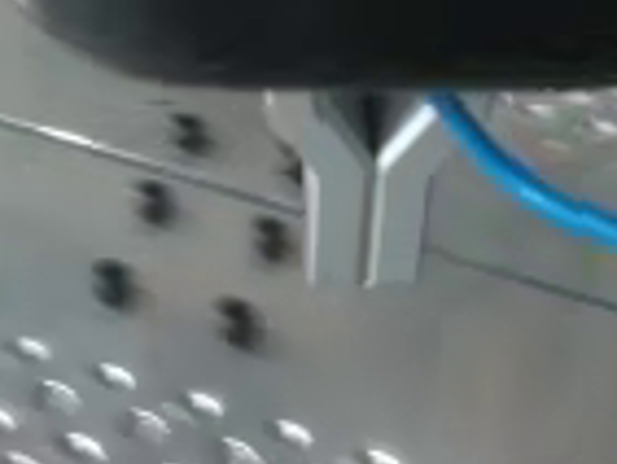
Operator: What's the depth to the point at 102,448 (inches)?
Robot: About 10.9 inches.
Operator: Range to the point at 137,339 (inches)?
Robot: 11.7 inches, roughly.
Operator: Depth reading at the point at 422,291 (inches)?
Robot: Roughly 12.8 inches from the viewpoint.
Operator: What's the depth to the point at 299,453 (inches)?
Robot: 11.2 inches or so.
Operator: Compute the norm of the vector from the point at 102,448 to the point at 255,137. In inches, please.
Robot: That's roughly 4.3 inches.
